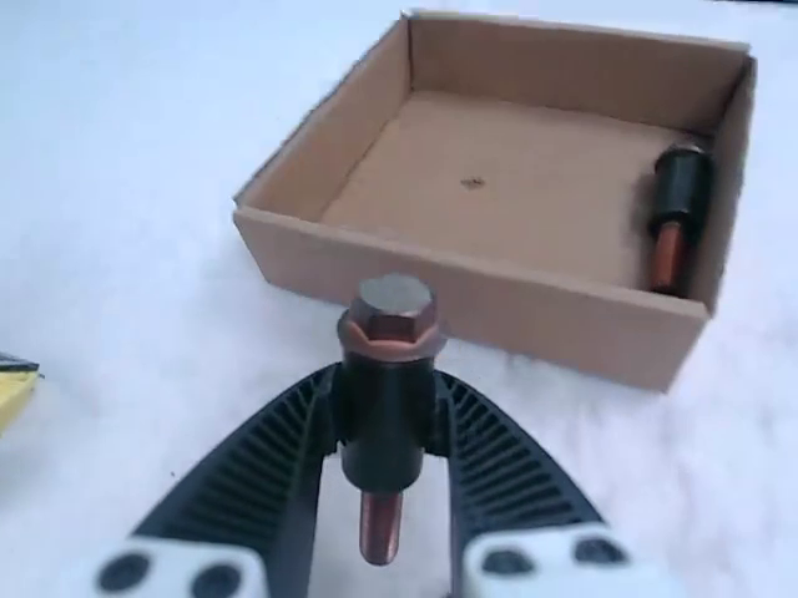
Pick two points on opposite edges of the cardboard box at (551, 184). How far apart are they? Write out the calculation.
Actual span ≈ 16.0 cm
Endpoints: (297, 128), (733, 225)
Span in the image = √((733 − 297)² + (225 − 128)²) = 447 px
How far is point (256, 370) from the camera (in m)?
0.202
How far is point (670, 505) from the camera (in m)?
0.157
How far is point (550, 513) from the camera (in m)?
0.084
